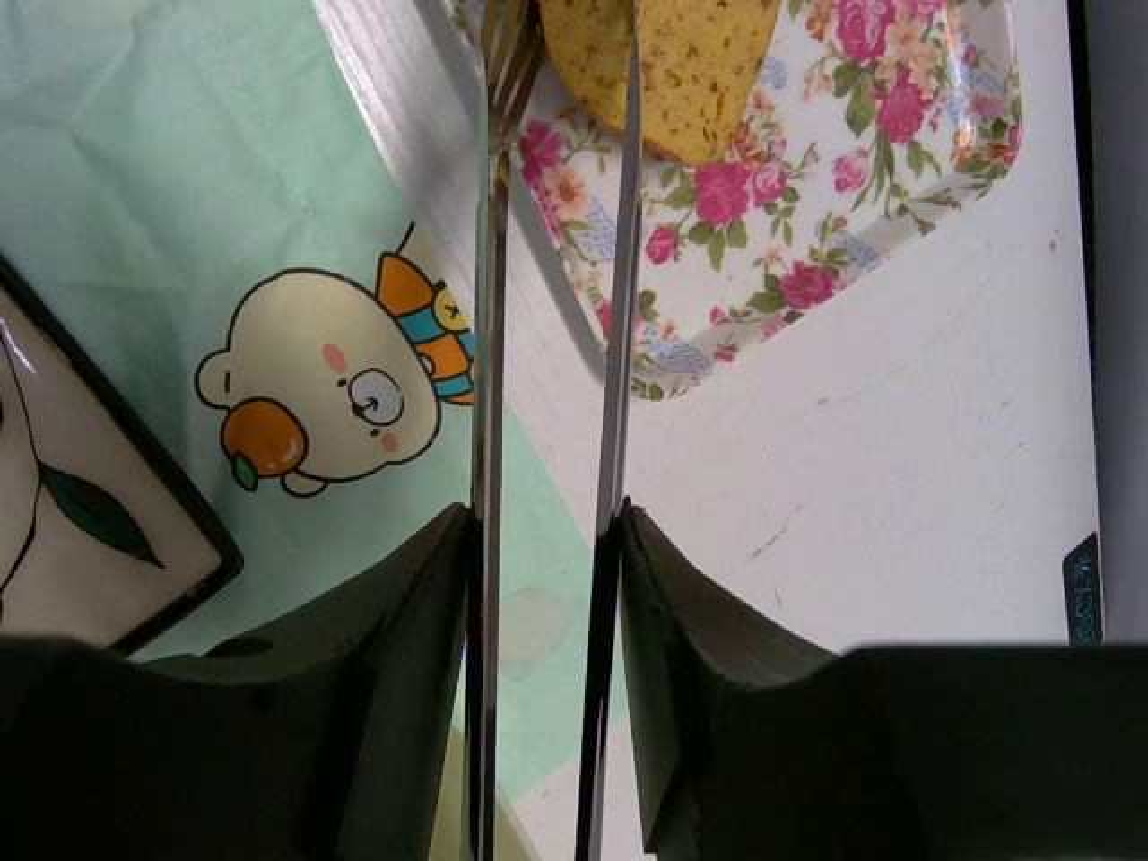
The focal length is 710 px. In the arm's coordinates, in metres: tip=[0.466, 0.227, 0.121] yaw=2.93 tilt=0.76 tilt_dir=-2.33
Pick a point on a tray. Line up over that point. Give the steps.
Tray: at (883, 121)
Spot straight below the gripper: (425, 420)
Offset right in the image ≈ 0.187 m
Offset up in the image ≈ 0.108 m
Image right, in the arm's axes = (cos(yaw), sin(yaw)) = (cos(2.93), sin(2.93)) = (-0.978, 0.210)
Image up, in the arm's axes = (-sin(yaw), cos(yaw)) = (-0.210, -0.978)
Move = offset right × image right + offset up × image up = 0.187 × (-0.978, 0.210) + 0.108 × (-0.210, -0.978) = (-0.206, -0.066) m
Goal = tip + move = (0.466, 0.227) + (-0.206, -0.066) = (0.260, 0.161) m
Length of the move = √((-0.206)² + (-0.066)²) = 0.216 m
Lined up before moving (within 0.02 m)? 0.216 ≥ 0.02, so no
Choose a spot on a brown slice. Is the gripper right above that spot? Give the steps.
Brown slice: at (704, 45)
Spot straight below the gripper: (425, 420)
Offset right in the image ≈ 0.081 m
Offset up in the image ≈ 0.117 m
Image right, in the arm's axes = (cos(yaw), sin(yaw)) = (cos(2.93), sin(2.93)) = (-0.978, 0.210)
Image up, in the arm's axes = (-sin(yaw), cos(yaw)) = (-0.210, -0.978)
Move = offset right × image right + offset up × image up = 0.081 × (-0.978, 0.210) + 0.117 × (-0.210, -0.978) = (-0.104, -0.097) m
Goal = tip + move = (0.466, 0.227) + (-0.104, -0.097) = (0.362, 0.130) m
Length of the move = √((-0.104)² + (-0.097)²) = 0.142 m
Lined up (within 0.02 m)? 0.142 ≥ 0.02, so no
